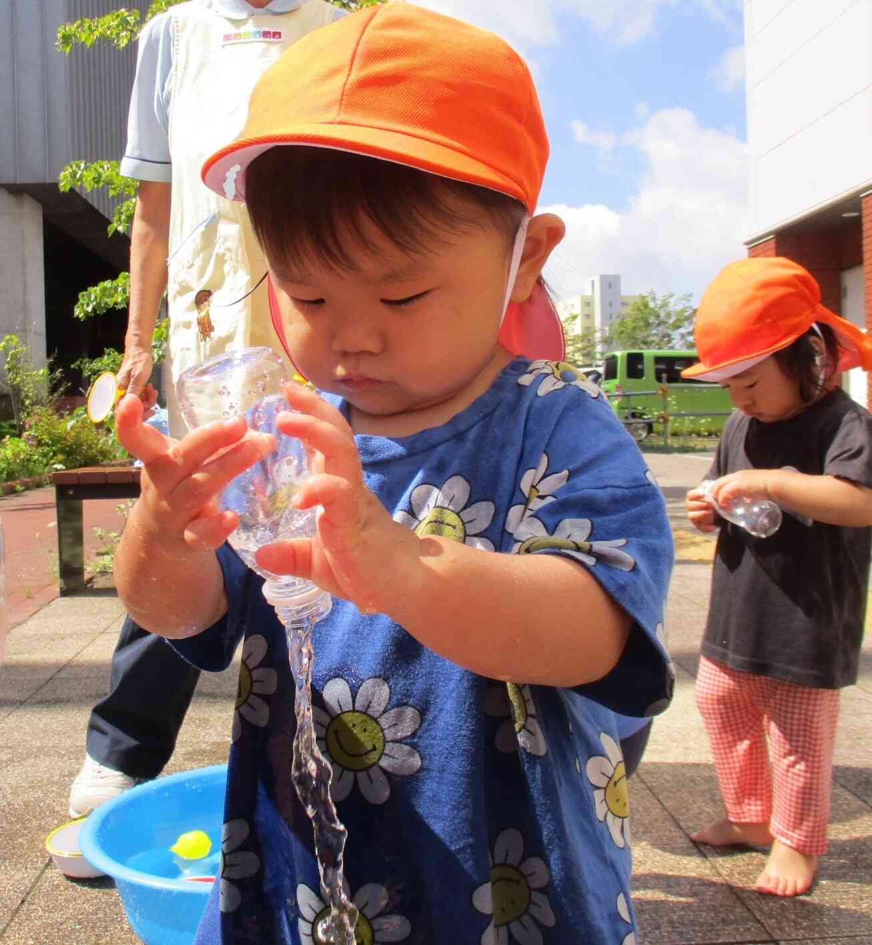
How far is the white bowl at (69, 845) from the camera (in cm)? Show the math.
Endpoints: (68, 821), (89, 880)
True span ≈ 15.9 cm
Span in pixels = √((89 - 68)² + (880 - 821)²) = 63 px
Focal length ≈ 960 px
Distance = focal length · true span / span in pixels = 960 · 15.9 / 63 = 242.3 cm
